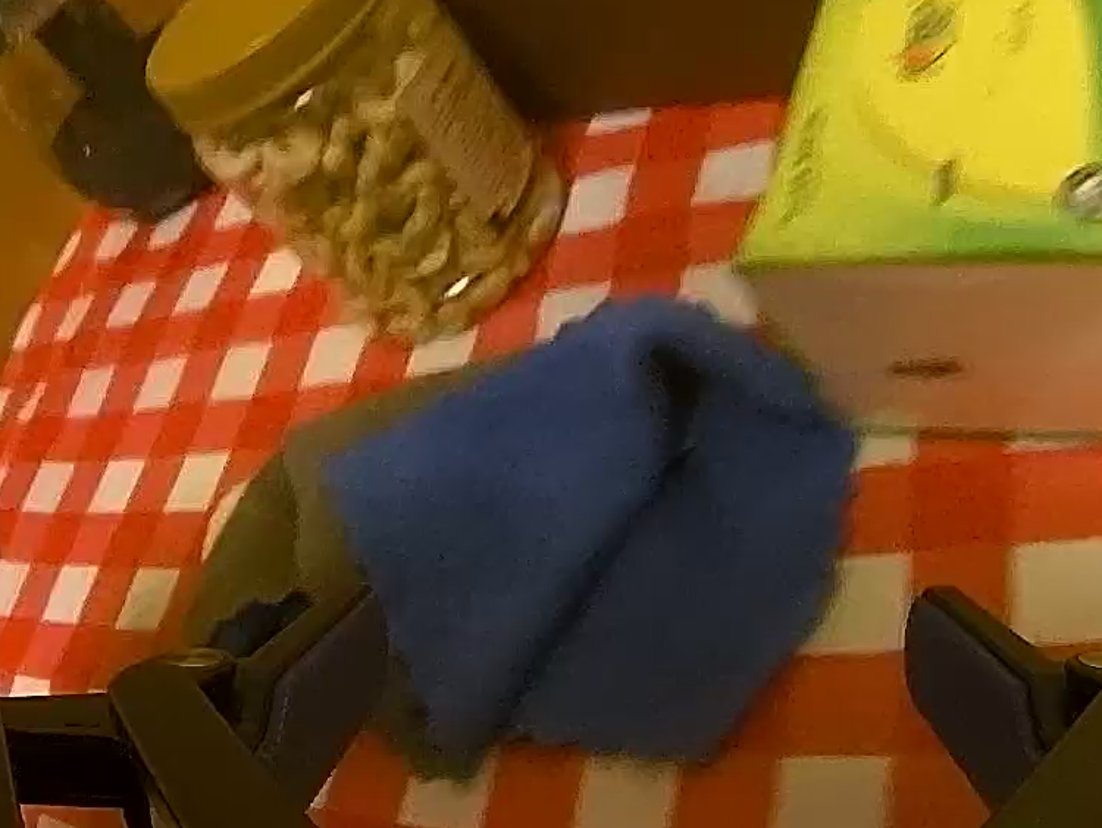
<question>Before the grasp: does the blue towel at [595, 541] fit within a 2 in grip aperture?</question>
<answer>No.</answer>
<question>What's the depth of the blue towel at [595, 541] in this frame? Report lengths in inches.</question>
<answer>~11.8 in.</answer>
